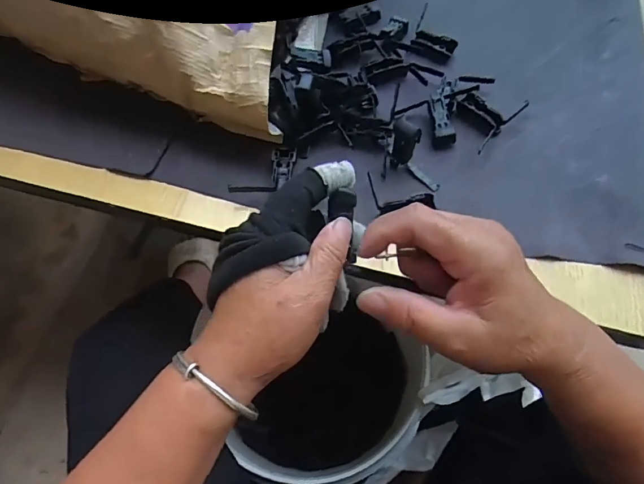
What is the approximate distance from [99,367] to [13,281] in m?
0.389

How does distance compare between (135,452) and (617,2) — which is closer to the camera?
(135,452)

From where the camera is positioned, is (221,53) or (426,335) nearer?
(426,335)

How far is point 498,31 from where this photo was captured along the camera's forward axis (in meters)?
0.482

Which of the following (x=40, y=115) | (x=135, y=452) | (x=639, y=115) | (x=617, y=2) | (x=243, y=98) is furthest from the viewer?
(x=40, y=115)

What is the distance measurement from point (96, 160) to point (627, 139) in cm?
63.9

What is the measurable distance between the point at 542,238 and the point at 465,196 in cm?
6.9

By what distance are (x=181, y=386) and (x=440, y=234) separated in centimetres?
15.3

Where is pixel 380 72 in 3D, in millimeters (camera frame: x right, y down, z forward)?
(59, -169, 422)

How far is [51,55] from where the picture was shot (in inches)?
16.19

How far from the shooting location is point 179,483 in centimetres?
22.5

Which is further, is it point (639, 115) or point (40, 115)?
point (40, 115)

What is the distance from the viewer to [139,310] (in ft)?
1.553

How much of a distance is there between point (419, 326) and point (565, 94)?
0.341 meters

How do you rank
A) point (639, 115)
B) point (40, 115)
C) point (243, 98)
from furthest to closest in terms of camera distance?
1. point (40, 115)
2. point (639, 115)
3. point (243, 98)

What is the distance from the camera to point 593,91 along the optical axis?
16.47 inches

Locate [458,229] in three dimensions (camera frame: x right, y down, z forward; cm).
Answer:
(6.8, -0.6, 21.0)

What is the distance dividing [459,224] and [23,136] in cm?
57.4

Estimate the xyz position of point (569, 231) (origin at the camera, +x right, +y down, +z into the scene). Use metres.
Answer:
(0.200, -0.008, 0.340)

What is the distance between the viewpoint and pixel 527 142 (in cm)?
39.2

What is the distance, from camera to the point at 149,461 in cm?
21.3

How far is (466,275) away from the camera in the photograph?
0.209m

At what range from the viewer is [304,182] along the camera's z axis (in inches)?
9.95
